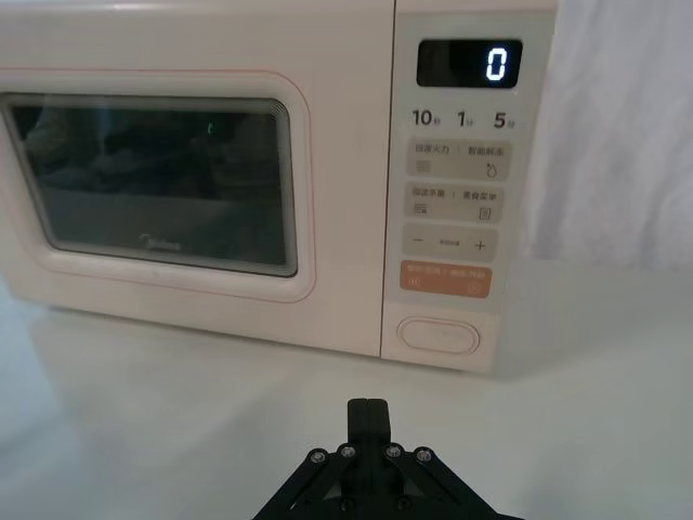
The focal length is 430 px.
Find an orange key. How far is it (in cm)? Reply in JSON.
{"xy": [445, 278], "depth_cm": 27.8}
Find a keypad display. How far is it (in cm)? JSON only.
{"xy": [470, 63], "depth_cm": 22.0}
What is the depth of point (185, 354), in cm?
34.4
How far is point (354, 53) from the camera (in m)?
0.231
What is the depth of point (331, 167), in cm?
26.5
